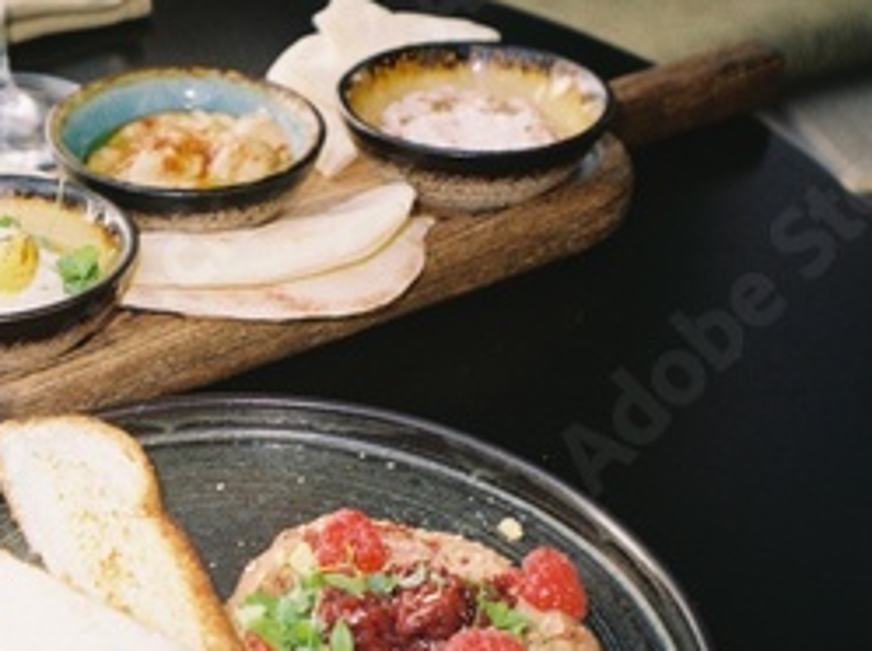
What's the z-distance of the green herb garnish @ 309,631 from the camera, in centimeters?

68.6 centimeters

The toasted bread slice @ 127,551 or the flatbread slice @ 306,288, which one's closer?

The toasted bread slice

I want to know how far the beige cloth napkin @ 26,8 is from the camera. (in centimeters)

101.9 centimeters

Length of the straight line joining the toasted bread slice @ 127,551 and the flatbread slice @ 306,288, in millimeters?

157 millimeters

